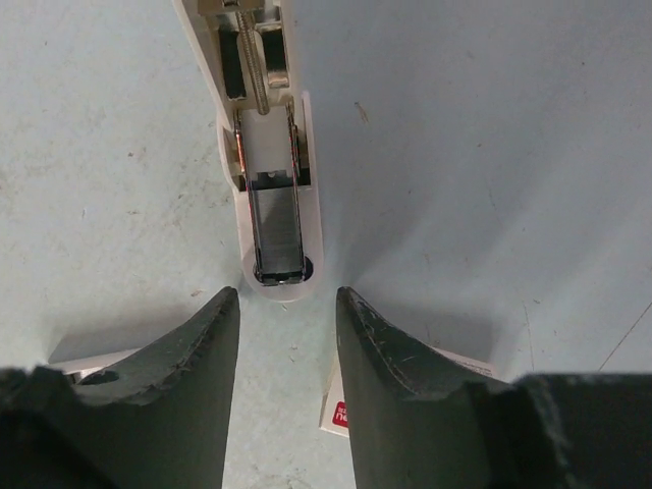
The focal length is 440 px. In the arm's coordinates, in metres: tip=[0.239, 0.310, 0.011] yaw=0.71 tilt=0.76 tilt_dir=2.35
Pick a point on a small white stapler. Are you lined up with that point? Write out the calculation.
Small white stapler: pixel (237, 30)
Where the gripper would land, going straight down: (286, 295)
Offset right in the image: about -0.008 m
Offset up in the image: about 0.075 m
Image right, in the arm's axes = (cos(yaw), sin(yaw)) = (cos(0.71), sin(0.71)) = (0.758, 0.652)
Image up, in the arm's axes = (-sin(yaw), cos(yaw)) = (-0.652, 0.758)
Move = offset right * image right + offset up * image up = -0.008 * (0.758, 0.652) + 0.075 * (-0.652, 0.758) = (-0.055, 0.052) m
Target = tip + move = (0.239, 0.310) + (-0.055, 0.052) = (0.184, 0.362) m
Distance to move = sqrt((-0.055)^2 + 0.052^2) = 0.076 m
Lined up (within 0.02 m)? 0.076 >= 0.02, so no
